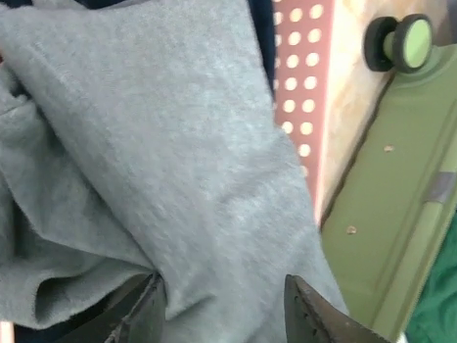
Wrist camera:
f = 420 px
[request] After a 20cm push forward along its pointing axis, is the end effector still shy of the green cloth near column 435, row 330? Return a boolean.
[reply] False
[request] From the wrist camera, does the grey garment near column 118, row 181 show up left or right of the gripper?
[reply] Confirmed: left.
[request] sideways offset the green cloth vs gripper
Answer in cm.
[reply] About 21.9cm right, I think.
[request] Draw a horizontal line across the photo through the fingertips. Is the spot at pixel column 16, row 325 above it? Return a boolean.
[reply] False.
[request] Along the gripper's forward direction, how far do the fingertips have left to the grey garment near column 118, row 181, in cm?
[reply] 4.0cm or so.
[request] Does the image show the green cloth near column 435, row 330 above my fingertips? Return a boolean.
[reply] False.
